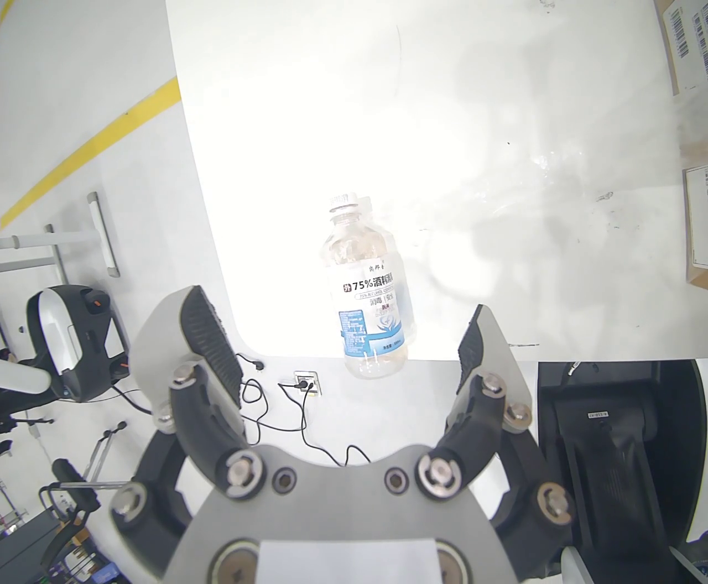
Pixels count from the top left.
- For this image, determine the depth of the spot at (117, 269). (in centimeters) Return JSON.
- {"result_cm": 168}
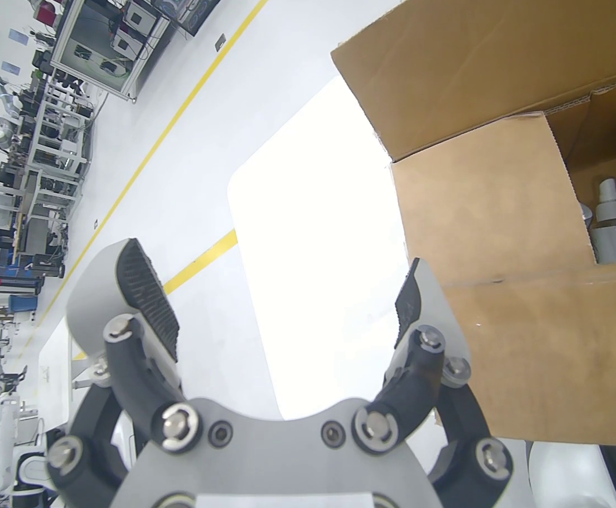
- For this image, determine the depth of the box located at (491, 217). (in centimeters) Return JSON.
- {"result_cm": 22}
